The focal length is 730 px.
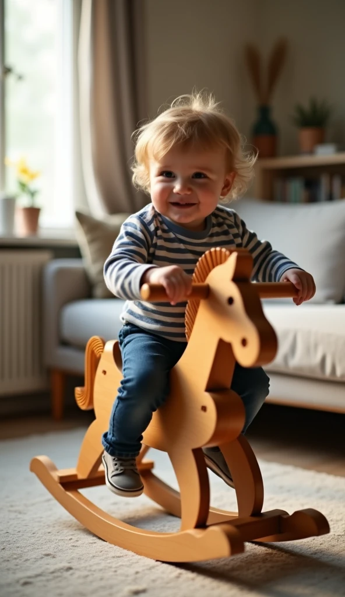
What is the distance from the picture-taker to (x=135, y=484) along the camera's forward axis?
4.71ft

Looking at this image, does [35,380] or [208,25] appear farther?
[208,25]

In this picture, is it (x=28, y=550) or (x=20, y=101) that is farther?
(x=20, y=101)

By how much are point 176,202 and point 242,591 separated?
0.75m

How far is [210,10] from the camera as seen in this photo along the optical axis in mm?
3789

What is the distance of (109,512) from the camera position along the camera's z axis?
175cm

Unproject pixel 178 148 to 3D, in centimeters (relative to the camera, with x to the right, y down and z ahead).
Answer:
(1, -30, 146)

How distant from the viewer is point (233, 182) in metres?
1.63

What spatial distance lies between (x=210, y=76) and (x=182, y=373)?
2.76 meters

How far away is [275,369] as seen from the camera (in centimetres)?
223

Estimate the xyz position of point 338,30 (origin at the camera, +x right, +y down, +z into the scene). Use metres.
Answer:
(0.83, -1.34, 3.62)

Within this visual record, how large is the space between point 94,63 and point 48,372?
1.38 m

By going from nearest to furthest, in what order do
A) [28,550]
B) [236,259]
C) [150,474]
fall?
[236,259], [28,550], [150,474]

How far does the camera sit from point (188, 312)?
1.41 metres

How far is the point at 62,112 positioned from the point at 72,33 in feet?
1.18

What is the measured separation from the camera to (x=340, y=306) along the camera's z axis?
2.44 meters

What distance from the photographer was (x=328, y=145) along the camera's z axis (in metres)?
3.46

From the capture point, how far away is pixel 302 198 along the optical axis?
11.9 ft

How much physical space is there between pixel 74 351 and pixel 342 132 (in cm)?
179

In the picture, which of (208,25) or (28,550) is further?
(208,25)

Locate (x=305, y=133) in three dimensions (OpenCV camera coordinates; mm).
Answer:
(653, -808, 3570)

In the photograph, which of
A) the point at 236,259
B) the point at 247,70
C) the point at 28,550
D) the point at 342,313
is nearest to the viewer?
the point at 236,259

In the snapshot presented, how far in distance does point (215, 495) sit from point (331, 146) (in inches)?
82.5
